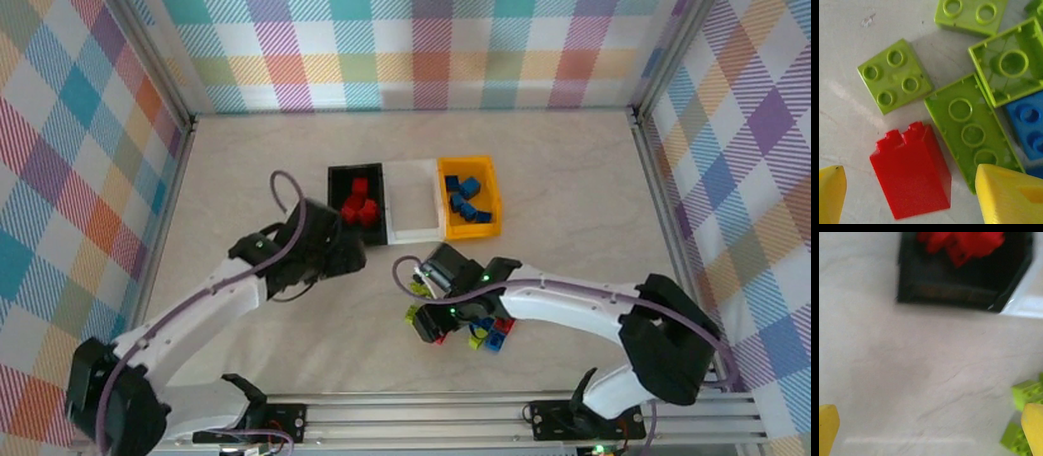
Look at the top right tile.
The camera is separated from the red brick near (912, 181) by 11 cm.
The real width of the red brick near (912, 181) is roughly 4 cm.
